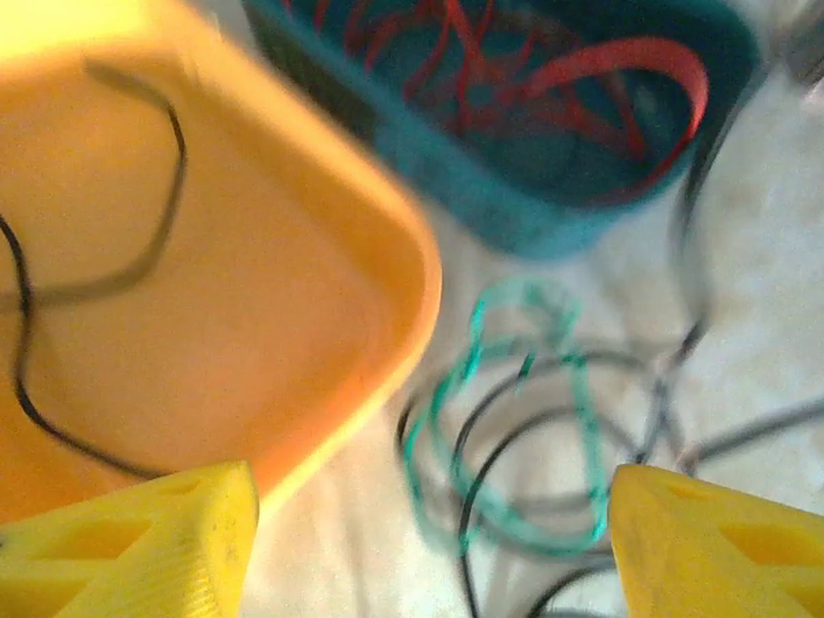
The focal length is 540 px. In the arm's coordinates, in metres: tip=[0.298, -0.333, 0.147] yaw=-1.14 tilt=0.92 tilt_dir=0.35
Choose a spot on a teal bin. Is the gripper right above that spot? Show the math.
Teal bin: at (523, 191)
Spot straight below the gripper: (397, 530)
Offset right in the image: about 0.038 m
Offset up in the image: about 0.107 m
Image right, in the arm's axes = (cos(yaw), sin(yaw)) = (cos(-1.14), sin(-1.14)) = (0.418, -0.909)
Image up, in the arm's axes = (-sin(yaw), cos(yaw)) = (0.909, 0.418)
Move = offset right * image right + offset up * image up = 0.038 * (0.418, -0.909) + 0.107 * (0.909, 0.418) = (0.113, 0.010) m
Goal = tip + move = (0.298, -0.333) + (0.113, 0.010) = (0.411, -0.323) m
Distance to move = sqrt(0.113^2 + 0.010^2) = 0.113 m
Lined up (within 0.02 m)? 0.113 >= 0.02, so no
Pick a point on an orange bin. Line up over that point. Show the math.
Orange bin: at (247, 330)
Spot straight below the gripper: (397, 530)
Offset right in the image: about -0.066 m
Offset up in the image: about 0.077 m
Image right, in the arm's axes = (cos(yaw), sin(yaw)) = (cos(-1.14), sin(-1.14)) = (0.418, -0.909)
Image up, in the arm's axes = (-sin(yaw), cos(yaw)) = (0.909, 0.418)
Move = offset right * image right + offset up * image up = -0.066 * (0.418, -0.909) + 0.077 * (0.909, 0.418) = (0.042, 0.092) m
Goal = tip + move = (0.298, -0.333) + (0.042, 0.092) = (0.340, -0.241) m
Distance to move = sqrt(0.042^2 + 0.092^2) = 0.101 m
Lined up before the move (within 0.02 m)? 0.101 >= 0.02, so no
